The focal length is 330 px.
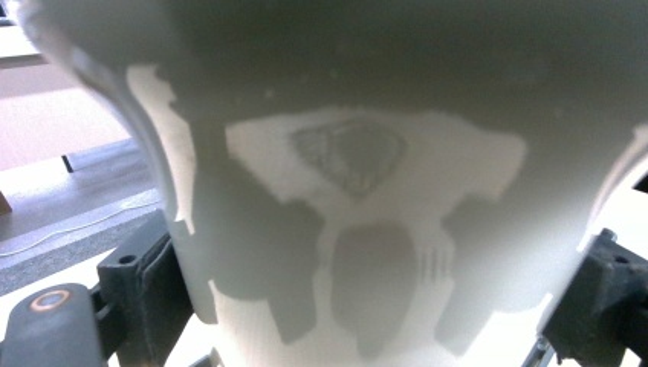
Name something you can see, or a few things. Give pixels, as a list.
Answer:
- tumbler (367, 153)

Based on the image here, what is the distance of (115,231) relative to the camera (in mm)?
1354

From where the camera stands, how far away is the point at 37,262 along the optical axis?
1.216 metres

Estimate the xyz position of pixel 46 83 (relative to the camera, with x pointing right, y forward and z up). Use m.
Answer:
(-0.951, 1.127, 0.344)

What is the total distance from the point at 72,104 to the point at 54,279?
1.186 m

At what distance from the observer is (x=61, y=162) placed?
185.4 cm

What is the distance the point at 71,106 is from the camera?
1.199 m

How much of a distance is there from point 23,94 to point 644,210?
1581 millimetres

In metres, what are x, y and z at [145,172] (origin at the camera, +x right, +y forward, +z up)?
(-0.950, 1.760, 0.063)

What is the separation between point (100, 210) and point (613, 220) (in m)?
1.735

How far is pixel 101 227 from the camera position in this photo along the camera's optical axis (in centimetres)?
137.9

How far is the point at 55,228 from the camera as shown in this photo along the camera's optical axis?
137.7cm

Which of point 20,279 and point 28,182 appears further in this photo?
point 28,182

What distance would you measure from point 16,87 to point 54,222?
0.597 m

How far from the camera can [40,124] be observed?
3.817 ft

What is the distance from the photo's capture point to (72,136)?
1246mm
